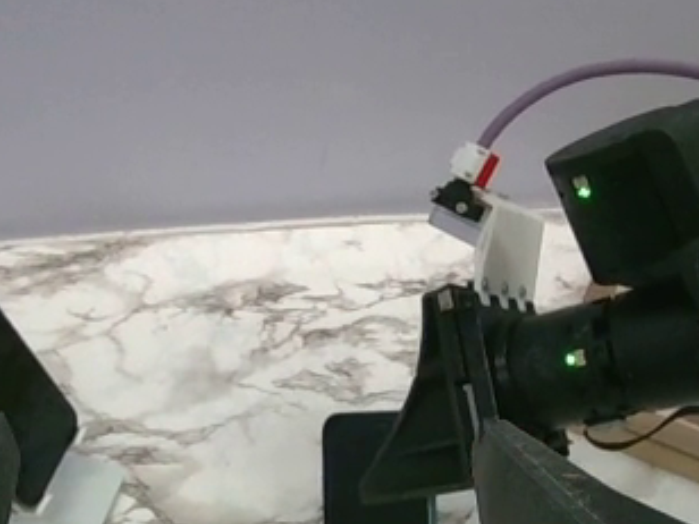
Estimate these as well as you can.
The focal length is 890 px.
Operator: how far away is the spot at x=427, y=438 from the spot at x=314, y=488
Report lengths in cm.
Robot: approx. 14.4 cm
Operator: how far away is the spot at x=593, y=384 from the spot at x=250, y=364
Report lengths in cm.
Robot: approx. 30.3 cm
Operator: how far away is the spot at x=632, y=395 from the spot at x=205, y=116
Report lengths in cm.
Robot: approx. 41.0 cm
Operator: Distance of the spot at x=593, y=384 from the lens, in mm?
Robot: approx. 399 mm
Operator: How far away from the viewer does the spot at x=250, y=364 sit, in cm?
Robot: approx. 64.3 cm
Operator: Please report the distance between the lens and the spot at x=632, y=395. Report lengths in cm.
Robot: approx. 39.5 cm
